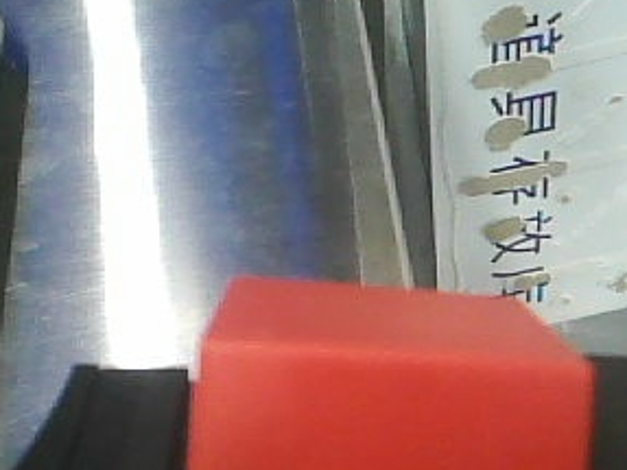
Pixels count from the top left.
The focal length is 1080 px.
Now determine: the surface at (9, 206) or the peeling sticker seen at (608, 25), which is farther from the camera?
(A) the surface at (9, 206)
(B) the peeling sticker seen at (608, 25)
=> (B) the peeling sticker seen at (608, 25)
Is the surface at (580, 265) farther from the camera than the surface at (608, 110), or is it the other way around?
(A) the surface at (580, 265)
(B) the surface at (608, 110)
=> (A) the surface at (580, 265)
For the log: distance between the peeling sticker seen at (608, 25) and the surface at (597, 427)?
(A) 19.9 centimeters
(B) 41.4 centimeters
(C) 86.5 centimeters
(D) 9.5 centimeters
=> (C) 86.5 centimeters
